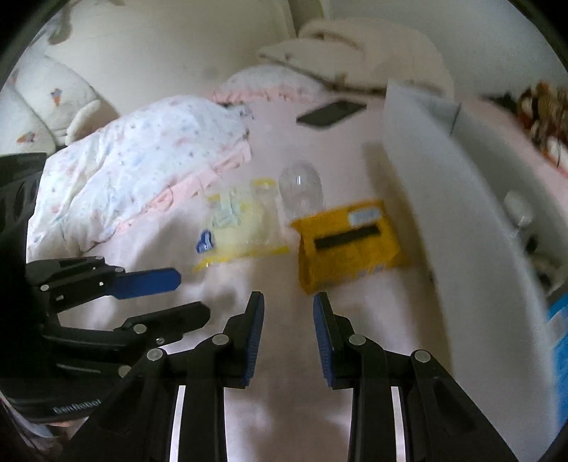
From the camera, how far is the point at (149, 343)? 3.4 inches.
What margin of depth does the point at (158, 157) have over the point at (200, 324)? 7.1 inches.
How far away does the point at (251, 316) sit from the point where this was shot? 3.8 inches.
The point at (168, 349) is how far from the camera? 6.3 inches.
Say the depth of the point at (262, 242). 7.8 inches.
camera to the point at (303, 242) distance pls 7.3 inches.
